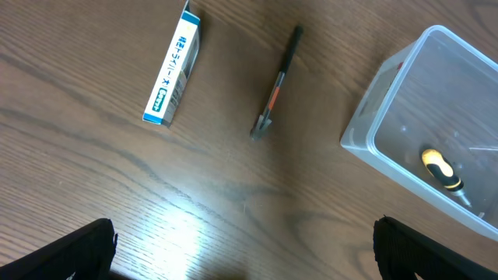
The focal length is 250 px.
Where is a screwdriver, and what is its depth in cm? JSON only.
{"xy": [443, 171], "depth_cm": 38.7}
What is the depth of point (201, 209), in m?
0.360
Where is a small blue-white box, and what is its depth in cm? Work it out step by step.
Location: (173, 66)
Edges: (155, 124), (196, 15)
Apparent span = √((196 − 155)² + (124 − 15)²) = 116 px
Physical span ≈ 13.6 cm
Distance = focal length × physical span ÷ apparent span = 250 × 13.6 ÷ 116 = 29.3 cm
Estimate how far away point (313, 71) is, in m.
0.389
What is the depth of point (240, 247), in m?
0.365
